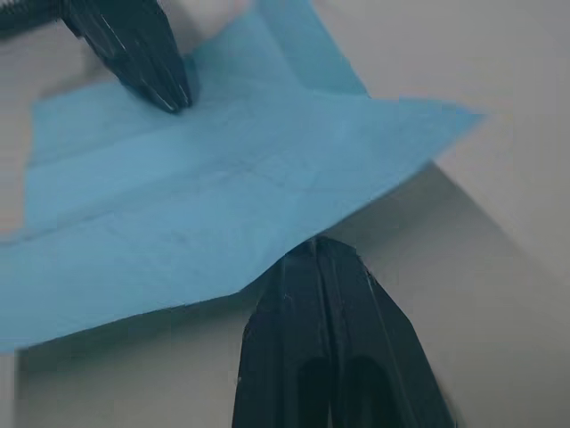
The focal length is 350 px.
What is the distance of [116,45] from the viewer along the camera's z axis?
0.14 meters

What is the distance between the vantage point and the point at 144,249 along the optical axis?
10.1cm

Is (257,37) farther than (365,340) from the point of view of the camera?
Yes

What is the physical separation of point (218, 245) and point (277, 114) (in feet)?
0.23

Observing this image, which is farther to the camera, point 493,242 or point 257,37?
point 257,37

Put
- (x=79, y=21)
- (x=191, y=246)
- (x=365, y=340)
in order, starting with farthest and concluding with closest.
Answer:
(x=79, y=21), (x=191, y=246), (x=365, y=340)

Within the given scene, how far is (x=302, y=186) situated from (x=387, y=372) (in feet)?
0.21

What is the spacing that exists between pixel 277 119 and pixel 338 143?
3.3 cm

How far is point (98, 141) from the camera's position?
153mm

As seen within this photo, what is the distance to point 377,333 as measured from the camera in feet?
0.20

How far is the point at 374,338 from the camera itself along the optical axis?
0.06m

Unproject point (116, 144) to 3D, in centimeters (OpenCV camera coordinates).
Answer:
(-7.4, -2.9, 15.1)

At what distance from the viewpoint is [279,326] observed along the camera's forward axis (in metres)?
0.06

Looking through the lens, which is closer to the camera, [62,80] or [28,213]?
[28,213]

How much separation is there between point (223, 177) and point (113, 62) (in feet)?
0.24

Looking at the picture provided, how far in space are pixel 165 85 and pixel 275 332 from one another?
0.12 m

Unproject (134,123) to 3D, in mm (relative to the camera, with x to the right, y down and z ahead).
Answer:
(-68, -39, 156)

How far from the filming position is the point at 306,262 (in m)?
0.08

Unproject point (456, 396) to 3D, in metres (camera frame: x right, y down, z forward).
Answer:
(0.043, 0.047, 0.088)

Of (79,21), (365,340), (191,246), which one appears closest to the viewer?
(365,340)

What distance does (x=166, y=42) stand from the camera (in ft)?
0.49

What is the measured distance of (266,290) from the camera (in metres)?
0.08

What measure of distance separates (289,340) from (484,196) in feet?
0.30
